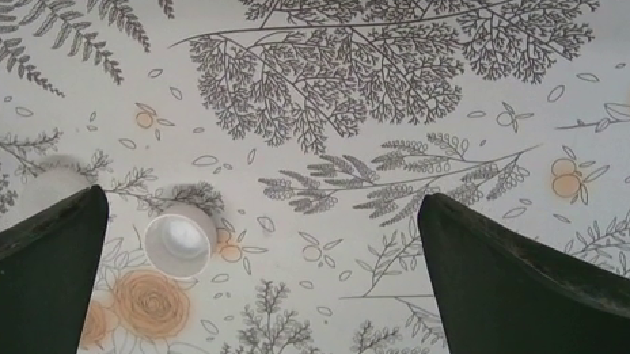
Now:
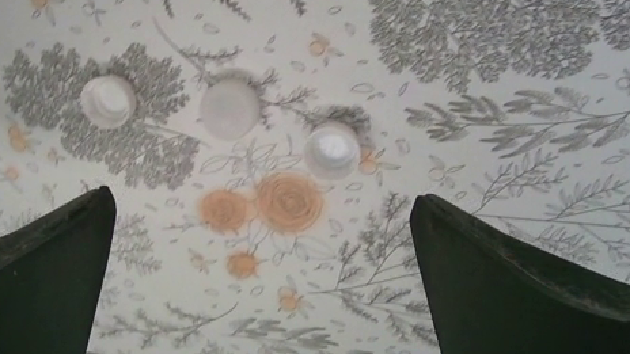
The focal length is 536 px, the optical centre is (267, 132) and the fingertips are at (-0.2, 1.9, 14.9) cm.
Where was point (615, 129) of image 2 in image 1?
[508, 175]
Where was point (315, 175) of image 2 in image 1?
[172, 270]
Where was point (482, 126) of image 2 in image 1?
[352, 190]
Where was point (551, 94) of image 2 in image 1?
[424, 142]
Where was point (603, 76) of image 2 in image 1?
[480, 114]
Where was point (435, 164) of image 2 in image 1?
[307, 242]
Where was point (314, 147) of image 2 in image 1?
[163, 237]
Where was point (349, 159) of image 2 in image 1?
[204, 248]
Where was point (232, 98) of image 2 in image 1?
[63, 189]
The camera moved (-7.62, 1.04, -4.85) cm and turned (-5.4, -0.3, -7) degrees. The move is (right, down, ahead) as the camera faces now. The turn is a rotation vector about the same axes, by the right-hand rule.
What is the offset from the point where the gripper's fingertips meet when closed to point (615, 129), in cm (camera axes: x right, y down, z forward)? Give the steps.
Same point in image 1: (508, 175)
Lens distortion: small
With the camera's turn undone = (508, 175) rotated by (5.4, 0.3, 7) degrees = (506, 154)
Shift in x = 506 − 615 = -109 px
Pixels from centre = 506 − 267 = 239 px
Depth = (focal length × move right − pixels from centre × move ahead) ÷ shift = (536 × (-7.62) − 239 × (-4.85)) ÷ (-109) = (-4084.32 − (-1159.15)) ÷ (-109) = -2925.17 ÷ (-109) = 26.8 cm
Right of the camera ≈ 17.6 cm
Down from the camera ≈ -0.1 cm
Offset = (right, down, depth) − fingertips = (17.6, -0.1, 26.8) − (-0.2, 1.9, 14.9) = (17.8, -2.0, 11.9) cm
Would closing now pinch that exact spot? no
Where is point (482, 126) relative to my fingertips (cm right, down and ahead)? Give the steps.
Same point in image 1: (352, 190)
Lens distortion: small
With the camera's turn undone = (352, 190) rotated by (5.4, 0.3, 7) degrees = (350, 149)
Shift in x = 350 − 482 = -132 px
Pixels from centre = 350 − 267 = 83 px
Depth = (focal length × move right − pixels from centre × move ahead) ÷ shift = (536 × (-7.62) − 83 × (-4.85)) ÷ (-132) = (-4084.32 − (-402.55)) ÷ (-132) = -3681.77 ÷ (-132) = 27.9 cm
Right of the camera = (x − centre x) × depth ÷ focal length = (482 − 267) × 27.9 ÷ 536 = 11.2 cm
Down from the camera = (y − centre y) × depth ÷ focal length = (126 − 132) × 27.9 ÷ 536 = -0.3 cm
Offset = (right, down, depth) − fingertips = (11.2, -0.3, 27.9) − (-0.2, 1.9, 14.9) = (11.4, -2.2, 13.0) cm
Would closing now pinch that exact spot? no
